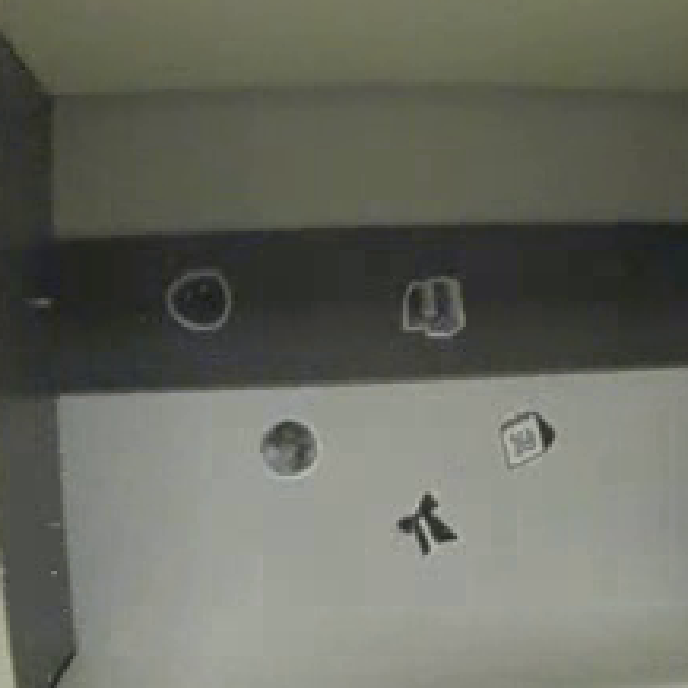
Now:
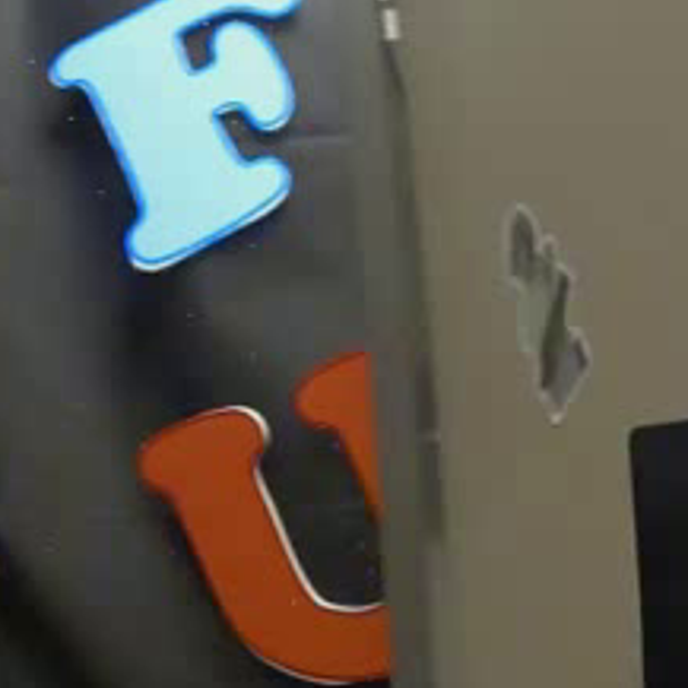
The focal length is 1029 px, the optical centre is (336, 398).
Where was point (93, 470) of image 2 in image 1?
out of view
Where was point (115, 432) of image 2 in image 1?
out of view
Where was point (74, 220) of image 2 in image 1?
out of view
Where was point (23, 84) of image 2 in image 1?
out of view
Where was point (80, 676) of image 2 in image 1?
out of view
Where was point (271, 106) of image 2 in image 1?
out of view
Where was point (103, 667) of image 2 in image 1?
out of view
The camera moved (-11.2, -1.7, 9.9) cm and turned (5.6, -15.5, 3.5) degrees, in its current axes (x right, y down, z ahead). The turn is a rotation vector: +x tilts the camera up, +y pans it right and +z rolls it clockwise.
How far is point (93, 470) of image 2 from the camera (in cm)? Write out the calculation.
Match in image 1: out of view, so can't triangulate
Estimated depth: about 96.8 cm
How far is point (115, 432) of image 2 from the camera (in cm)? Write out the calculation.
Match in image 1: out of view, so can't triangulate
Estimated depth: about 96.9 cm
